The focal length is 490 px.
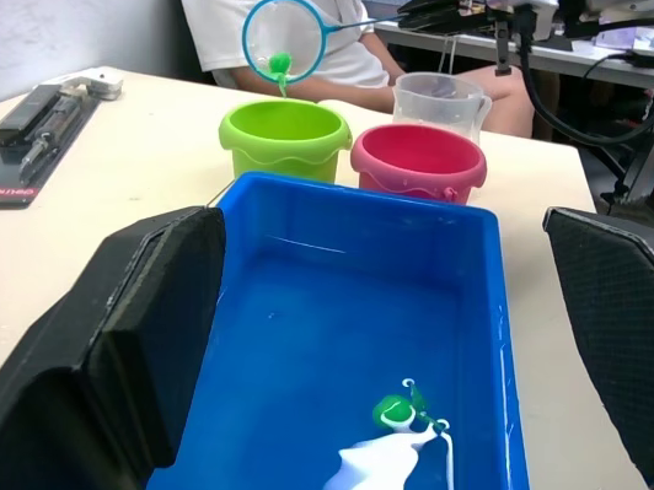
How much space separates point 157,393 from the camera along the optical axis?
0.064 m

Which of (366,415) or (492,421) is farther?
(366,415)

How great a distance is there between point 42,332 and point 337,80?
0.885m

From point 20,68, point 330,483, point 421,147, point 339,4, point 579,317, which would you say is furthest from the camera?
point 339,4

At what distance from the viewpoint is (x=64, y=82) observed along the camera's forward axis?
652mm

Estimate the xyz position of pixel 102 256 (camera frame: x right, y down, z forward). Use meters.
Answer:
(-0.032, 0.002, 0.069)

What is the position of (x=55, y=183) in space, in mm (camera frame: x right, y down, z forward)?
(-265, -60, 479)

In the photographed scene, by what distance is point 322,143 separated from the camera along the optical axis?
1.272 ft

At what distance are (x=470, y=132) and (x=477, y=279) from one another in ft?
0.581

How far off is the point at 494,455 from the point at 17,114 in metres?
0.601

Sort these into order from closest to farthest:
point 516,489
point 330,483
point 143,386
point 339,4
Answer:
point 143,386
point 516,489
point 330,483
point 339,4

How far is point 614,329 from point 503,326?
166mm

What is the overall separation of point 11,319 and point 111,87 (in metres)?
0.433

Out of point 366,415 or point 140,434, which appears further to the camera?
point 366,415

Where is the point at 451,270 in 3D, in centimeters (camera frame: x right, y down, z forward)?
(9.0, 1.9, 34.6)

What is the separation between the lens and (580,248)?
0.084 m

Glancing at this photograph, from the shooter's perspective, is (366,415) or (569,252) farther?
(366,415)

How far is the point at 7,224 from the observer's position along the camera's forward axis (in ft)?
1.380

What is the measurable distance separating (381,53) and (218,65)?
14.35 inches

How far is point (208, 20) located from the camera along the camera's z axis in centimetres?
84.6

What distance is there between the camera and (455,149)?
0.387 m

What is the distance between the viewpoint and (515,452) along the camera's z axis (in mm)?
180

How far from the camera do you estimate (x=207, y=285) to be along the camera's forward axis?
85mm
